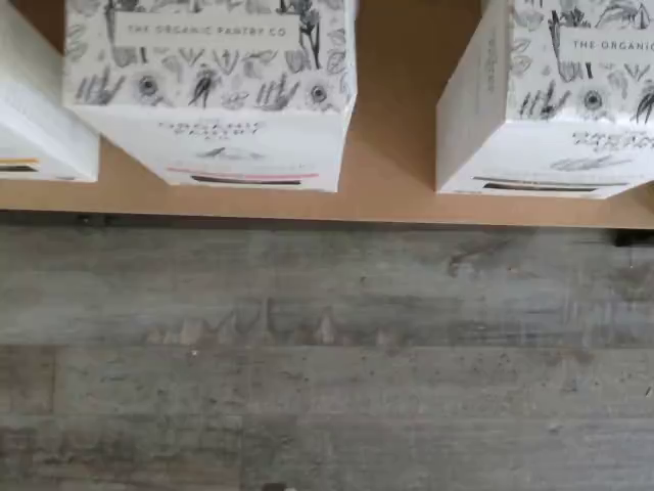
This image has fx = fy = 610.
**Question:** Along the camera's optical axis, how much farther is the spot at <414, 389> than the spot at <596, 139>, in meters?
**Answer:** 0.216 m

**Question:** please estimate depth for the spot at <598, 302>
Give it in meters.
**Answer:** 0.514 m

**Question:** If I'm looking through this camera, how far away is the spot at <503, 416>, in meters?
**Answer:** 0.502 m

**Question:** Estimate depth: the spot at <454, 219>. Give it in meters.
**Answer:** 0.448 m

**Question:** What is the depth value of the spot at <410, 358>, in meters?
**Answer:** 0.505 m

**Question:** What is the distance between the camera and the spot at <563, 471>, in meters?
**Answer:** 0.499 m

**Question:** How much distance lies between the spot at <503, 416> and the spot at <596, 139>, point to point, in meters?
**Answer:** 0.284 m

